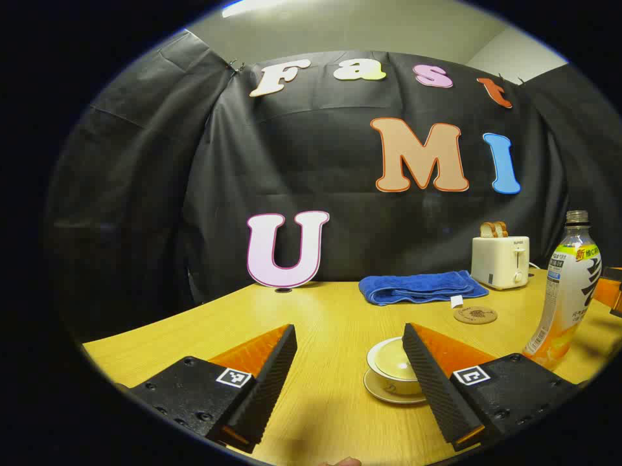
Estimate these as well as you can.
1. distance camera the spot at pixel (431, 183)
approximately 23.6 inches
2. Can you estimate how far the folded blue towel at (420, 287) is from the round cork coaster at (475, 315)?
approximately 7.4 inches
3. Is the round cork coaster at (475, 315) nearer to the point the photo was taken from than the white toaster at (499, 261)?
yes
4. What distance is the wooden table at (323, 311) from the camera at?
approximately 16.2 inches
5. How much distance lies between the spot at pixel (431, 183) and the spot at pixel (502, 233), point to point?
approximately 12.1 inches
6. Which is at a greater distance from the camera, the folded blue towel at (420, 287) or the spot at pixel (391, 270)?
the spot at pixel (391, 270)
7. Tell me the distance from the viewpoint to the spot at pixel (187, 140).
approximately 25.1 inches
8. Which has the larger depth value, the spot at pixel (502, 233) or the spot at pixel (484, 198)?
the spot at pixel (484, 198)
